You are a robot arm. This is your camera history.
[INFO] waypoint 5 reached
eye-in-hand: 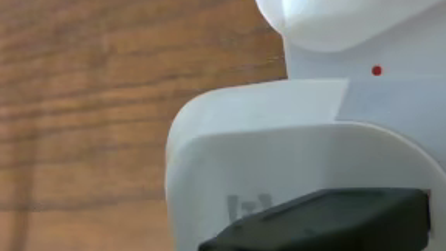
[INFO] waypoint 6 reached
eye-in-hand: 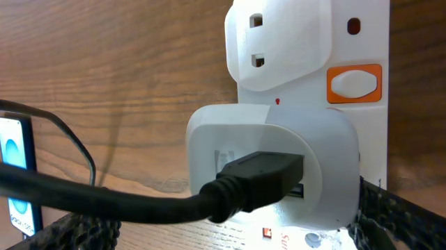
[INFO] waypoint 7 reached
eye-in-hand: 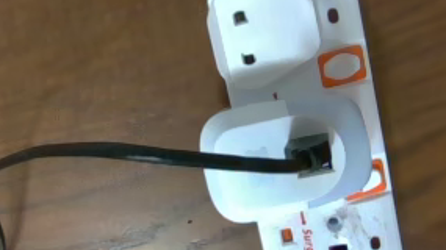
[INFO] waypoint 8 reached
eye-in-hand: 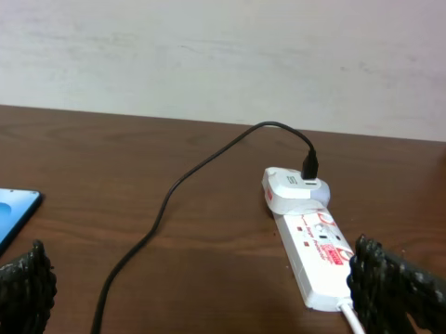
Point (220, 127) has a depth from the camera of 60.8 cm.
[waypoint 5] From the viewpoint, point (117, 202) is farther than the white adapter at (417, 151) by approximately 12.0 cm.
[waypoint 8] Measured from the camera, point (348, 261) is 29.8 cm away.
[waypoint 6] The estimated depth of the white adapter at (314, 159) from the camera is 7.1 cm.
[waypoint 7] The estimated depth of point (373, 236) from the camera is 25.3 cm.
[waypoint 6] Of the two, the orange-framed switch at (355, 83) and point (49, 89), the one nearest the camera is the orange-framed switch at (355, 83).
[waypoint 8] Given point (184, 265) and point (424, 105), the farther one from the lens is point (424, 105).
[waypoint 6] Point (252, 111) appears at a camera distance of 8.4 cm.
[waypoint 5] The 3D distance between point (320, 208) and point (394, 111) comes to 2.1 cm.
